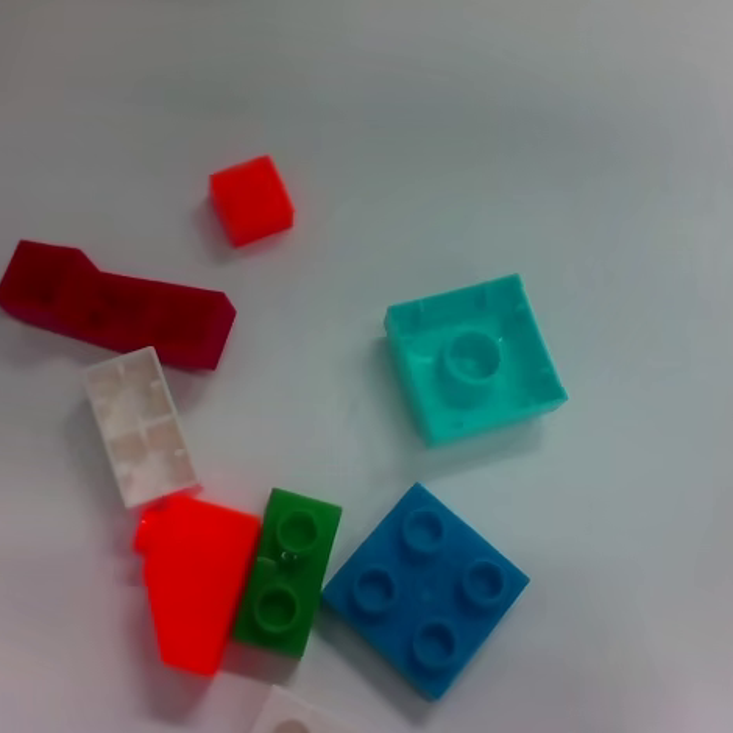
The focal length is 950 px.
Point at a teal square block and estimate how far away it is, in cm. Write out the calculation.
Position in the image: (473, 361)
Endpoints: (401, 380), (541, 337)
Apparent size = sqrt((541 - 401)^2 + (380 - 337)^2) = 146 px
Physical size ≈ 3.3 cm
Distance = focal length * physical size / apparent size = 950 * 3.3 / 146 = 21.5 cm
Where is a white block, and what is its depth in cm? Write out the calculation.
Position in the image: (125, 385)
Endpoints: (116, 357), (162, 495)
Apparent size = sqrt((162 - 116)^2 + (495 - 357)^2) = 145 px
Physical size ≈ 3.1 cm
Distance = focal length * physical size / apparent size = 950 * 3.1 / 145 = 20.3 cm
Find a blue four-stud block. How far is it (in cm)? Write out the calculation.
Position in the image: (423, 588)
Endpoints: (365, 539), (483, 642)
Apparent size = sqrt((483 - 365)^2 + (642 - 539)^2) = 157 px
Physical size ≈ 3.1 cm
Distance = focal length * physical size / apparent size = 950 * 3.1 / 157 = 18.8 cm
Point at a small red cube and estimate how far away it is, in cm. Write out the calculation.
Position in the image: (250, 198)
Endpoints: (237, 166), (265, 237)
Apparent size = sqrt((265 - 237)^2 + (237 - 166)^2) = 76 px
Physical size ≈ 1.8 cm
Distance = focal length * physical size / apparent size = 950 * 1.8 / 76 = 22.5 cm
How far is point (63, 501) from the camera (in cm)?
20.1
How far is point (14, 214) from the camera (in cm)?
22.1
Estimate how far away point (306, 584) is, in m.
0.191
